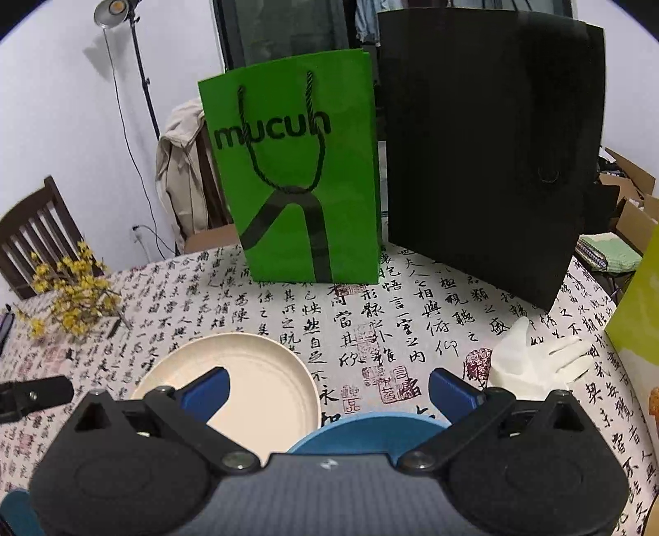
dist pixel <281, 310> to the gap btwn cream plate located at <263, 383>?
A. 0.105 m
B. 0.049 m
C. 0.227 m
A
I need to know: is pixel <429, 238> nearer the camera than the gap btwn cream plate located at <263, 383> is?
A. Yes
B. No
B
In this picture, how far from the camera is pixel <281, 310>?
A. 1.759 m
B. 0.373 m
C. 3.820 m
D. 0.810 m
B
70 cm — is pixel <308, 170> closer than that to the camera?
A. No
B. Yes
B
